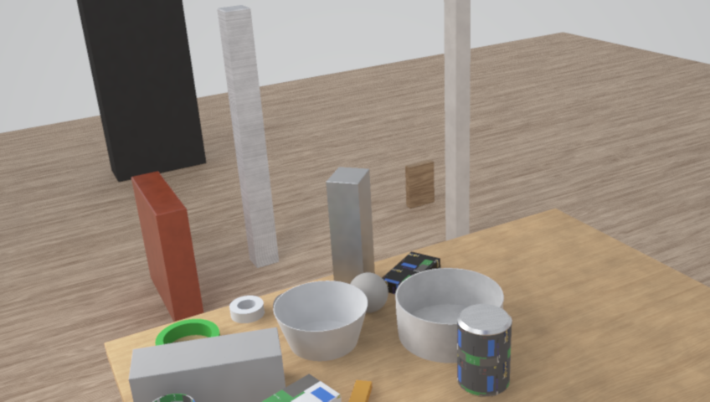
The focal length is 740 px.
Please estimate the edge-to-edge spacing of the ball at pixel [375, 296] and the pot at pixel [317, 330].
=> 0.5 inches
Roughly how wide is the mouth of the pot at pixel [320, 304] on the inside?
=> 5.7 inches
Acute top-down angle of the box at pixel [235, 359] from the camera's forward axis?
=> 81 deg
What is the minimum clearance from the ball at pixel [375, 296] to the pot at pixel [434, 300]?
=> 1.3 inches
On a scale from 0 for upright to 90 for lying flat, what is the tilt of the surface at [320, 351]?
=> 17 deg
